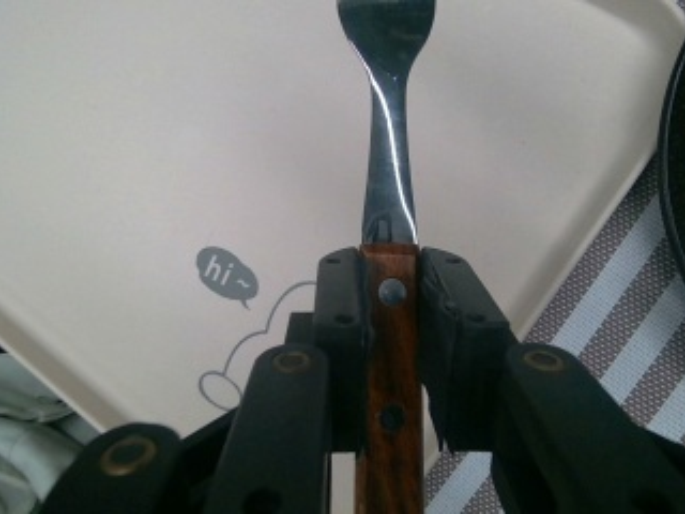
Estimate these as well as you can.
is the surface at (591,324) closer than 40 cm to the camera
yes
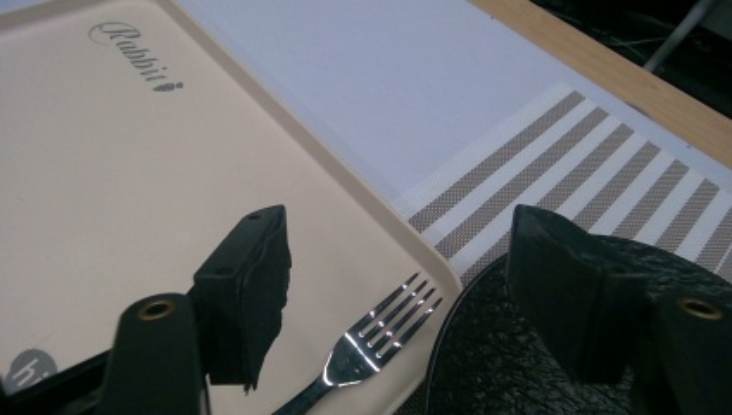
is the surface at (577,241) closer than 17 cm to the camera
yes
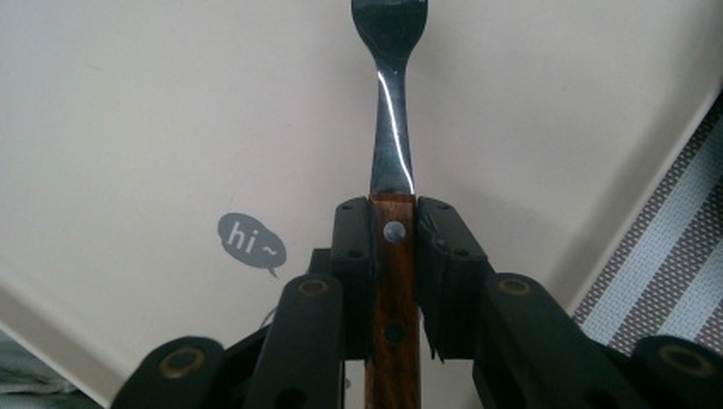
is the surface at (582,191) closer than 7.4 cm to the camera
no
